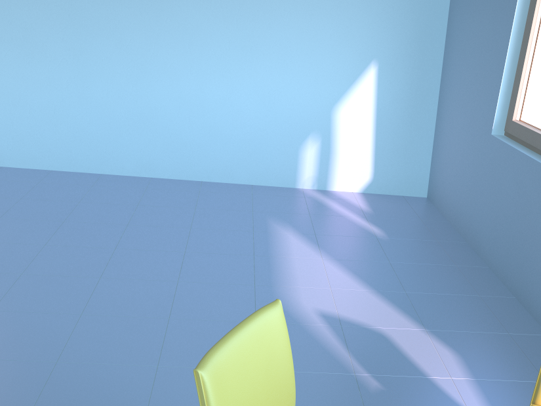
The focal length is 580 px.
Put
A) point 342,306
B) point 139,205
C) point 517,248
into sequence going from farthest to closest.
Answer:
1. point 139,205
2. point 517,248
3. point 342,306

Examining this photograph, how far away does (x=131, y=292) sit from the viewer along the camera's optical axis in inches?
110

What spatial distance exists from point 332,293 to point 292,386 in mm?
1521

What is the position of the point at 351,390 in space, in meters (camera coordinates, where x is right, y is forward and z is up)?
(0.31, 2.23, -0.71)

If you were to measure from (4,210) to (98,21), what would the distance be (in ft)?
4.89

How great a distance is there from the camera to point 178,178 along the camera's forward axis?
449cm

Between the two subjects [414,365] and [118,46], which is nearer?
[414,365]

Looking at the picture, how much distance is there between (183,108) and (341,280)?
76.4 inches

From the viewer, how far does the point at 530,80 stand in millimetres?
3201

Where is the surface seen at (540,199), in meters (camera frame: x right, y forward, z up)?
(1.31, 2.84, 0.02)

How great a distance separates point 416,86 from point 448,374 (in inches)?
99.5

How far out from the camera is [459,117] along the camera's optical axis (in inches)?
155

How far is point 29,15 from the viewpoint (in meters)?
4.10

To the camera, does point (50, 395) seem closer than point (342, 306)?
Yes

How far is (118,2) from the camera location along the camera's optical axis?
4102mm

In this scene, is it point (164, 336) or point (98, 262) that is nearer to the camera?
point (164, 336)

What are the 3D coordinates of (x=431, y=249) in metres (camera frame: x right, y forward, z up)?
(0.98, 3.56, -0.28)

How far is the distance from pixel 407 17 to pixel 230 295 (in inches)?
101

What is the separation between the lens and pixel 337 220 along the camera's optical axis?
3.92 meters

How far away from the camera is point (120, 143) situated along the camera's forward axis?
4406 mm

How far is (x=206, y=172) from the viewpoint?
4470mm

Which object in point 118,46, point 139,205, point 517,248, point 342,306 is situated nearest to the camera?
point 342,306

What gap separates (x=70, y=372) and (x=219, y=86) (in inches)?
101
